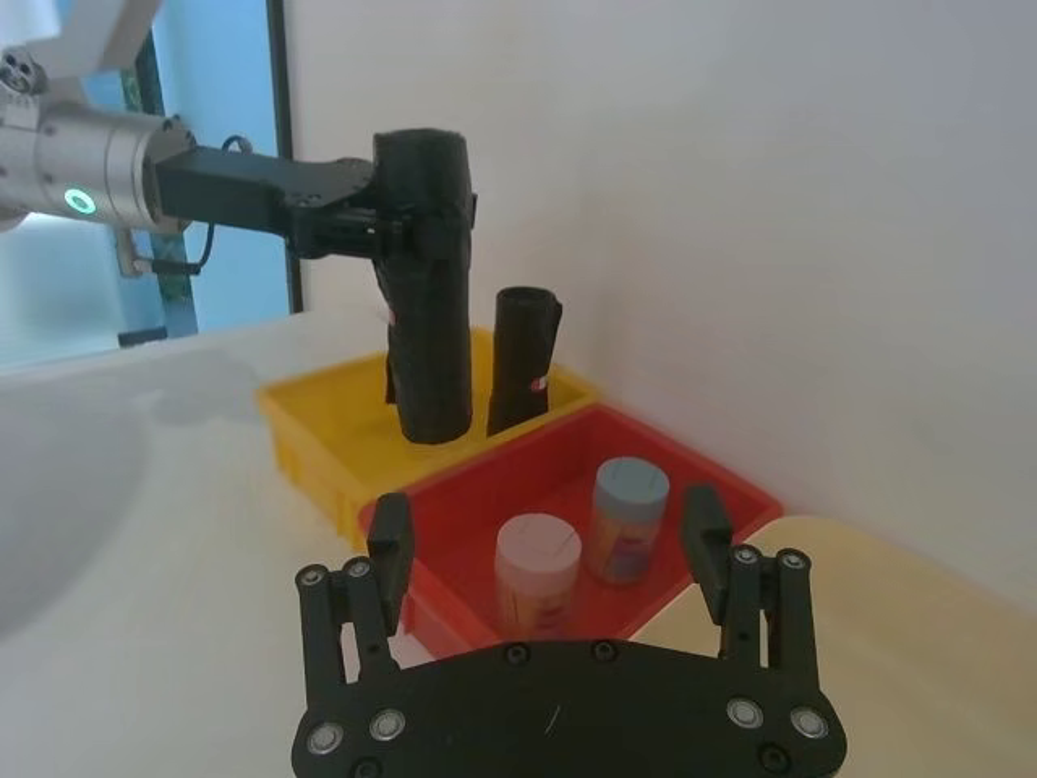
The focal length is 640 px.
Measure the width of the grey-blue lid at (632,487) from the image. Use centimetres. 4.8 cm
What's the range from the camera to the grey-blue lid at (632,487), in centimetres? 42.5 cm
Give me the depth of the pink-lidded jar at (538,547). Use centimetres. 36.7 cm
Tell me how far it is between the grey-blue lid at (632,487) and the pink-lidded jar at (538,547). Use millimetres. 91 mm
